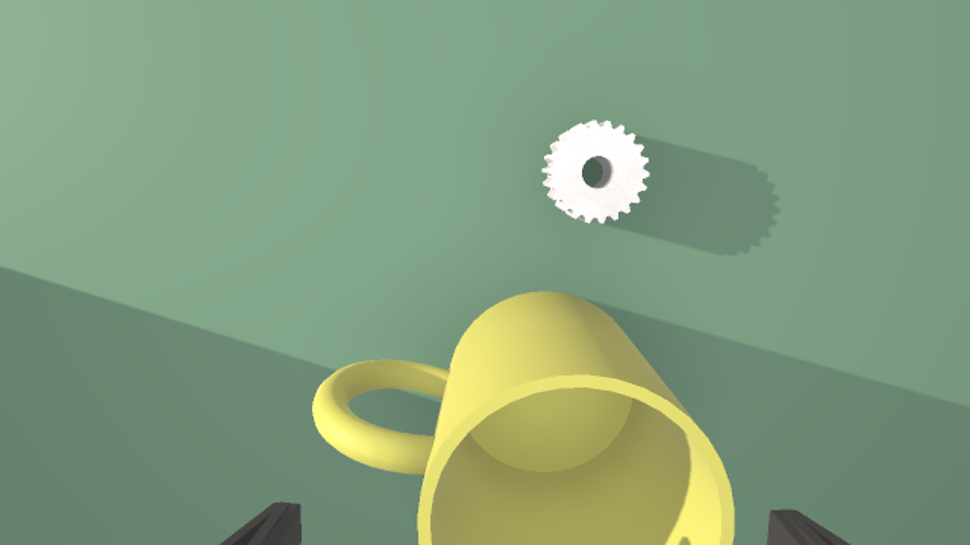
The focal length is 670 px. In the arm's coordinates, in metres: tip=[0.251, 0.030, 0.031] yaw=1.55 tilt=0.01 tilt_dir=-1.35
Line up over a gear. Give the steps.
Gear: at (614, 171)
Where the gripper would land: (516, 361)
Offset right in the picture ≈ 0.031 m
Offset up in the picture ≈ 0.072 m
Picture right, in the arm's axes = (cos(yaw), sin(yaw)) = (cos(1.55), sin(1.55)) = (0.021, 1.000)
Picture up, in the arm's axes = (-sin(yaw), cos(yaw)) = (-1.000, 0.021)
Move = offset right * picture right + offset up * picture up = 0.031 * (0.021, 1.000) + 0.072 * (-1.000, 0.021) = (-0.071, 0.033) m
New position = tip + move = (0.251, 0.030) + (-0.071, 0.033) = (0.180, 0.063) m
Distance to move = sqrt((-0.071)^2 + 0.033^2) = 0.078 m
Lined up to begin with (within 0.02 m)? 0.078 >= 0.02, so no
